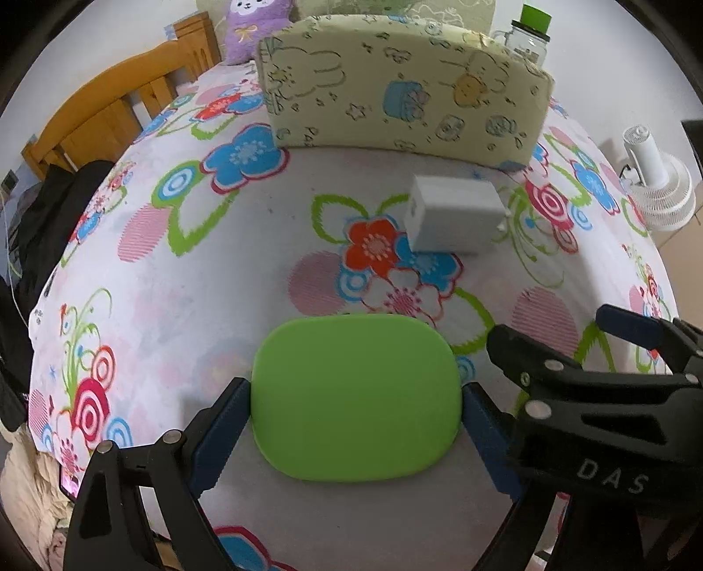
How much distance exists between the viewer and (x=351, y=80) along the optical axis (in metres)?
0.12

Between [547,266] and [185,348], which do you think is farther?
[547,266]

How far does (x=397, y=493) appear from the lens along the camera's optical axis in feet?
0.34

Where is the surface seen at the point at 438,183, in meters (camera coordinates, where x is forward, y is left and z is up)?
(0.122, -0.042, 0.062)

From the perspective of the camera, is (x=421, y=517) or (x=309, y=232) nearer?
(x=421, y=517)

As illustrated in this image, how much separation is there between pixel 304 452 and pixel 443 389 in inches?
2.47

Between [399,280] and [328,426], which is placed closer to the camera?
[328,426]

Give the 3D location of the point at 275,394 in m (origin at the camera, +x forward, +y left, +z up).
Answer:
(0.105, 0.033, -0.037)

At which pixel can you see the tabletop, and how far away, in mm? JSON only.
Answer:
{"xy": [220, 286], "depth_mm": 140}

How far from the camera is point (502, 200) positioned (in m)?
0.17

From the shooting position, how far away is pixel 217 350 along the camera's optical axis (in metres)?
0.13

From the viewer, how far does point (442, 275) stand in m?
0.14

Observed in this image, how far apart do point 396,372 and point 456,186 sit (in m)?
0.10

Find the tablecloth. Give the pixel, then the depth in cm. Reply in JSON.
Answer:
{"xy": [185, 308], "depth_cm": 13.5}

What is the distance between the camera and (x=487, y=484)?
10.2 cm

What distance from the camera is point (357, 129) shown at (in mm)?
163

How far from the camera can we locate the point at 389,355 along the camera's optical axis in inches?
4.35

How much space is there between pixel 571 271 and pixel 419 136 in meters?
0.15

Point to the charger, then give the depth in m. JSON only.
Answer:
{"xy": [455, 220], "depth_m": 0.122}

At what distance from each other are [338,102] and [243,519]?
9.86 inches
